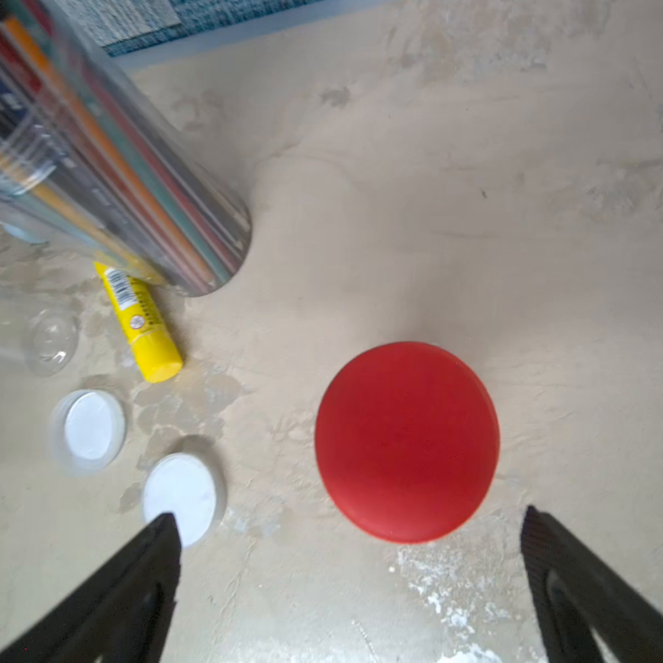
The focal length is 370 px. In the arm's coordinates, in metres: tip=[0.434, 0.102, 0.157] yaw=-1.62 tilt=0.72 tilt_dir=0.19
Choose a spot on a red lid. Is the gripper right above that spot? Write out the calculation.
Red lid: pixel (405, 424)
Where the gripper would land: (377, 507)
Offset right in the image ≈ 0.011 m
Offset up in the image ≈ 0.027 m
Image right, in the arm's axes = (cos(yaw), sin(yaw)) = (cos(-1.62), sin(-1.62)) = (-0.049, -0.999)
Image up, in the arm's axes = (-sin(yaw), cos(yaw)) = (0.999, -0.049)
Move = offset right · image right + offset up · image up = 0.011 · (-0.049, -0.999) + 0.027 · (0.999, -0.049) = (0.026, -0.012) m
Target = tip + move = (0.434, 0.102) + (0.026, -0.012) = (0.460, 0.090) m
Length of the move = √(0.026² + (-0.012)²) = 0.029 m
Lined up (within 0.02 m)? 0.029 ≥ 0.02, so no
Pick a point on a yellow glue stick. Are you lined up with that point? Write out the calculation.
Yellow glue stick: pixel (158, 360)
Where the gripper would land: (377, 507)
Offset right in the image ≈ -0.161 m
Offset up in the image ≈ 0.064 m
Image right, in the arm's axes = (cos(yaw), sin(yaw)) = (cos(-1.62), sin(-1.62)) = (-0.049, -0.999)
Image up, in the arm's axes = (-sin(yaw), cos(yaw)) = (0.999, -0.049)
Move = offset right · image right + offset up · image up = -0.161 · (-0.049, -0.999) + 0.064 · (0.999, -0.049) = (0.072, 0.158) m
Target = tip + move = (0.434, 0.102) + (0.072, 0.158) = (0.506, 0.260) m
Length of the move = √(0.072² + 0.158²) = 0.174 m
Lined up (within 0.02 m)? 0.174 ≥ 0.02, so no
